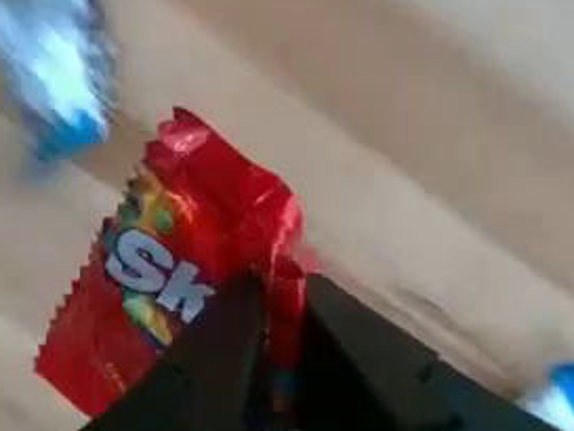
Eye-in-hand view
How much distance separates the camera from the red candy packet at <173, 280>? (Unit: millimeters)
Depth: 111 mm.
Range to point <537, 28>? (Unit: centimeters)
Its depth is about 16.5 cm.
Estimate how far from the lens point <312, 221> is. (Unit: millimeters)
The camera is 171 mm from point <312, 221>.
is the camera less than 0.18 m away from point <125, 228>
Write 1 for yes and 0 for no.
1
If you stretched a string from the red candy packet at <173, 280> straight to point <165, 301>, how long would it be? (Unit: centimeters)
Straight line: 0.4 cm.
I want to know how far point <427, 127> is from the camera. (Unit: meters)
Looks like 0.168 m.
